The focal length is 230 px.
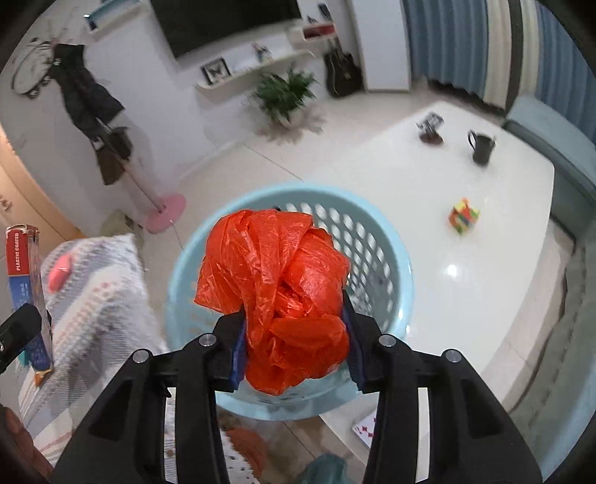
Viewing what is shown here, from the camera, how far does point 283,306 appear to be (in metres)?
0.09

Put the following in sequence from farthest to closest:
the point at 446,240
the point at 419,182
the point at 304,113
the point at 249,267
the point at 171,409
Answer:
the point at 304,113 → the point at 419,182 → the point at 446,240 → the point at 171,409 → the point at 249,267

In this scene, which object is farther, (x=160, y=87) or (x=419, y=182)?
(x=160, y=87)

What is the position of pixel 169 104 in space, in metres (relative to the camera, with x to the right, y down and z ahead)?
(-0.897, -0.974, 1.214)

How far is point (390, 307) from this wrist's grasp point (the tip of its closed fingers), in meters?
0.12

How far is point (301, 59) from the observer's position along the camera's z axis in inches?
60.82

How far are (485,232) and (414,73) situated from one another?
2311 mm

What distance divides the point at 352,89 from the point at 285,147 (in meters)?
1.14

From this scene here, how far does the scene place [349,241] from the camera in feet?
1.01

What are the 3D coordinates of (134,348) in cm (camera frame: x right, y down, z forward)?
(-14.2, 9.3, 14.7)

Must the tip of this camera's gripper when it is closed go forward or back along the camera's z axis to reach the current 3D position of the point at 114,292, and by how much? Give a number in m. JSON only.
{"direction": "forward", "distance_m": 0.048}

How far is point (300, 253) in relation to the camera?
105 mm

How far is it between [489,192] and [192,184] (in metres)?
1.80

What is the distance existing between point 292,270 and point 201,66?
5.877ft

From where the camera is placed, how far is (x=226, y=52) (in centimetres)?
119.3

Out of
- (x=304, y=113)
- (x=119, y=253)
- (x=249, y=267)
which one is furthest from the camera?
(x=304, y=113)

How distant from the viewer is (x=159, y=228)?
1.38 metres

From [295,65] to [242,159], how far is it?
100.2 cm

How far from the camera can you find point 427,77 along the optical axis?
1.69 metres

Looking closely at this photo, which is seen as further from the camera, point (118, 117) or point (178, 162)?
point (178, 162)

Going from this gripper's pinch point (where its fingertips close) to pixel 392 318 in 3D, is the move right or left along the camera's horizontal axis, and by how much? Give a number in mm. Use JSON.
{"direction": "right", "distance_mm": 80}

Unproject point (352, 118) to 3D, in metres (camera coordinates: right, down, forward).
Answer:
(0.445, -0.993, 1.620)

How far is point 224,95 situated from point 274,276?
182.3 centimetres

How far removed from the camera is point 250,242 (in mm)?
103

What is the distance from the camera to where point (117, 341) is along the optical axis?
143 millimetres

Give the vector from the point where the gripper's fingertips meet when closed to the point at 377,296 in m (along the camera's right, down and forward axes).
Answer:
(0.102, 0.034, 0.148)

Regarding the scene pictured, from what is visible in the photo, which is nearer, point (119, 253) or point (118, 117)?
point (119, 253)
